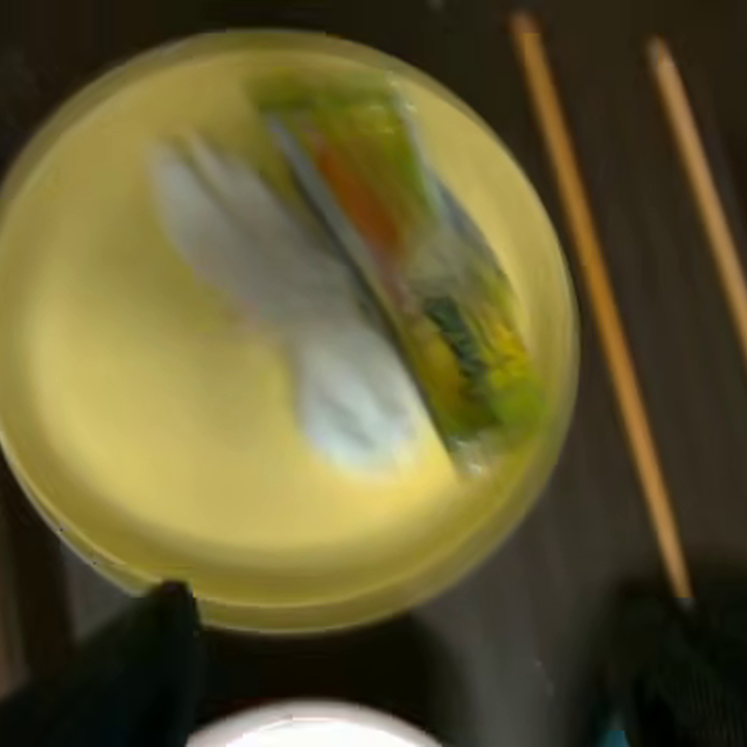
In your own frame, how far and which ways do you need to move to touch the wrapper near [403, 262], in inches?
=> You'd move 0.1 inches to the right, 0.3 inches up and 5.6 inches forward.
